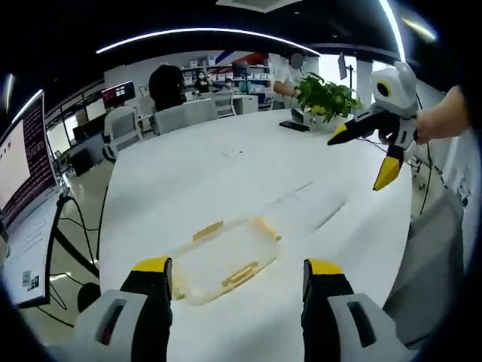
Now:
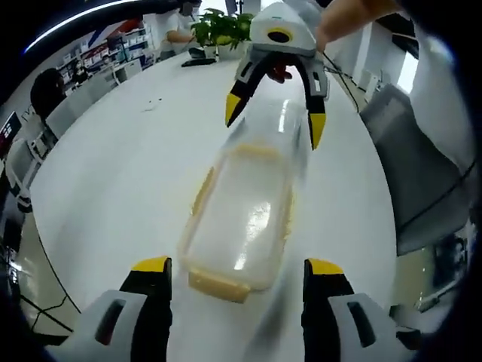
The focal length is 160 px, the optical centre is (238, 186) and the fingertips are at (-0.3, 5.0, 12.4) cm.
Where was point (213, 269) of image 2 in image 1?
[188, 284]
